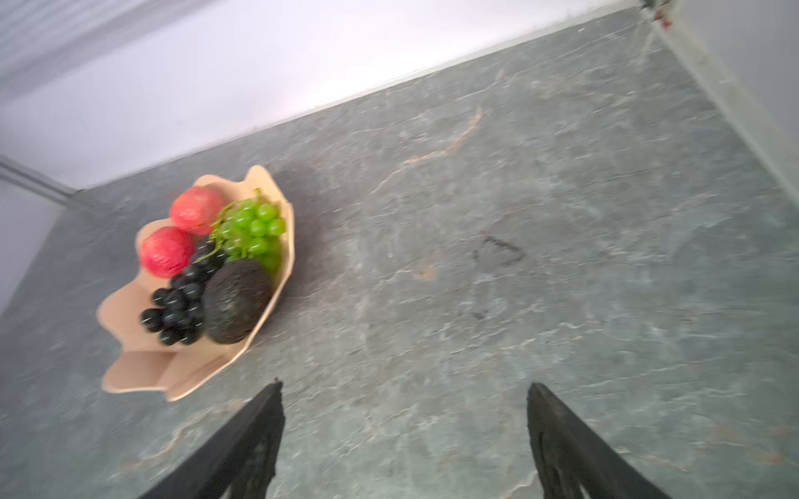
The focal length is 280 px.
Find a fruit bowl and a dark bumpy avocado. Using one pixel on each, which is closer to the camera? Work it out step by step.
Fruit bowl: at (170, 369), depth ≈ 29.1 cm
Dark bumpy avocado: at (237, 295), depth ≈ 25.8 cm
Depths: 25.8 < 29.1
Closer: dark bumpy avocado
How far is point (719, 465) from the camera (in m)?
0.18
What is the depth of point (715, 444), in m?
0.18
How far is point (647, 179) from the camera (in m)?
0.27
